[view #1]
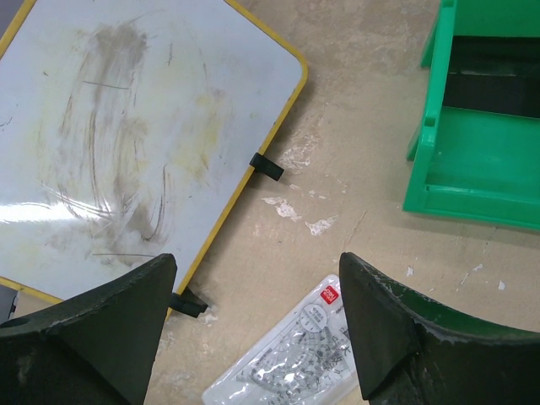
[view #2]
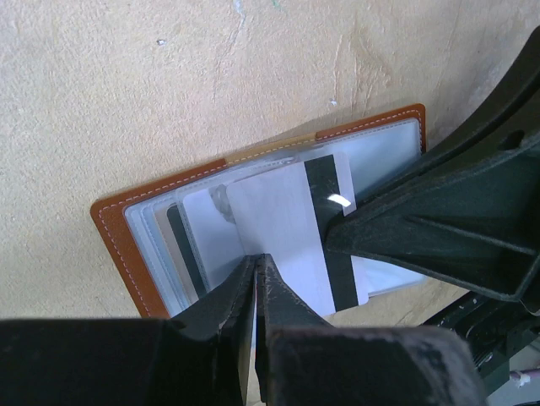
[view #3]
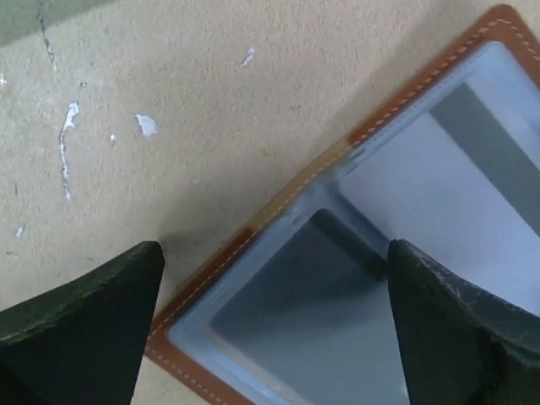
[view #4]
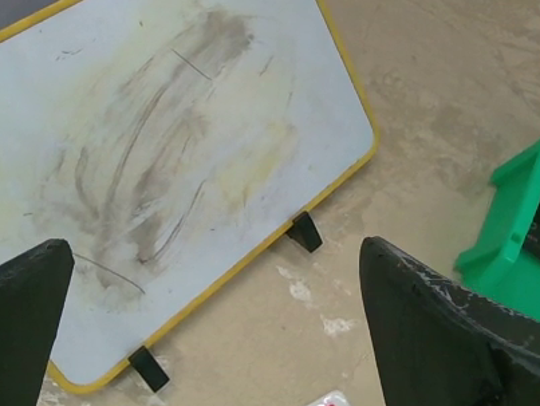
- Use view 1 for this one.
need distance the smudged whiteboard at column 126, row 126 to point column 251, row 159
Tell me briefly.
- 108 millimetres
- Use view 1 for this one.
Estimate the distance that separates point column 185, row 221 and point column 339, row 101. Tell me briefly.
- That's roughly 187 millimetres.
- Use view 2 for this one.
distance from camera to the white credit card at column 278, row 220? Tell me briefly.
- Estimated at 148 millimetres.
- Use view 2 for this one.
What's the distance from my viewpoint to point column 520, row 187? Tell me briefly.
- About 125 millimetres.
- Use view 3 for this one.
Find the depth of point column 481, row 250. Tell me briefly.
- About 150 millimetres from the camera.
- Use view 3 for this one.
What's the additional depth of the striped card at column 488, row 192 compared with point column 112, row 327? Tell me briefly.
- Roughly 31 millimetres farther from the camera.
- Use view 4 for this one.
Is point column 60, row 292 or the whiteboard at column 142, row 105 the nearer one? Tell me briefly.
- Pretty sure it's point column 60, row 292.
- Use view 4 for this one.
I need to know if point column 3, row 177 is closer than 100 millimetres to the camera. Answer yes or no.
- No
